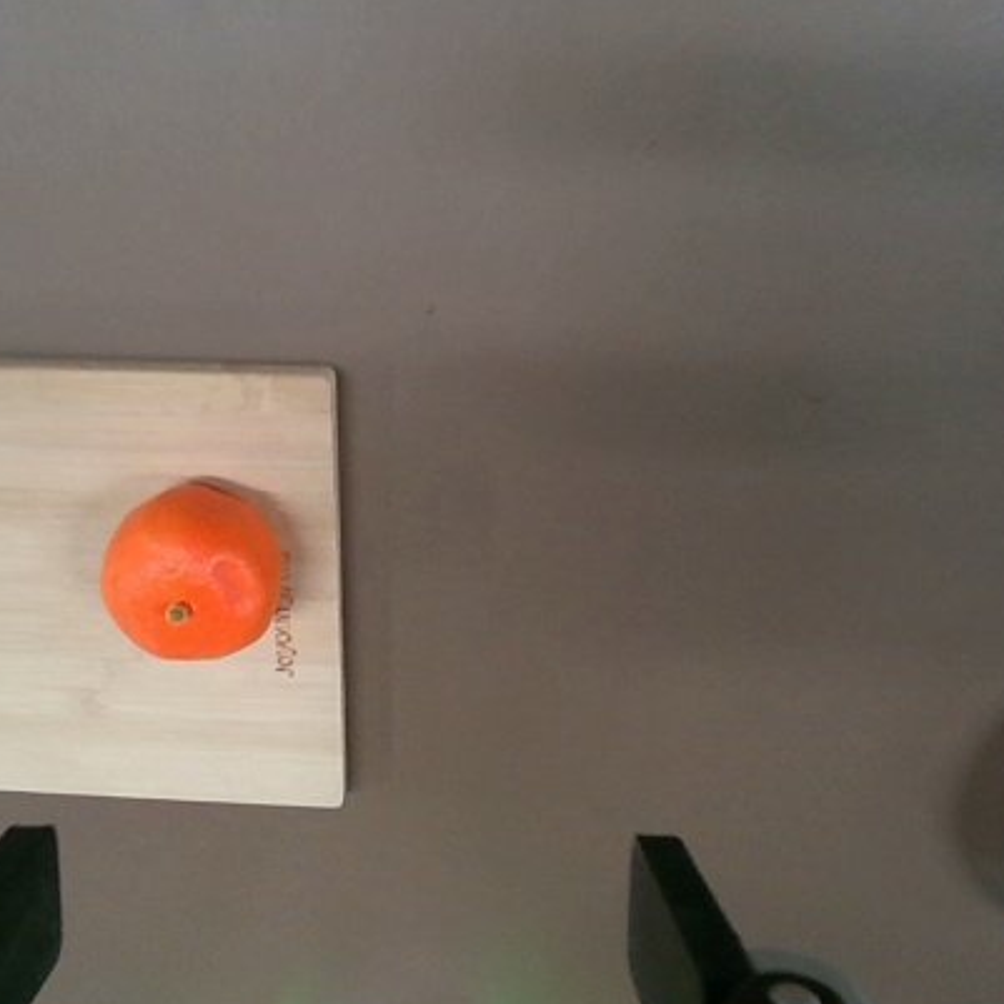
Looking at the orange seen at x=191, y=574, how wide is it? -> 7.1 cm.
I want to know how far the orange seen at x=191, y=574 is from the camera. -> 38.5 cm.
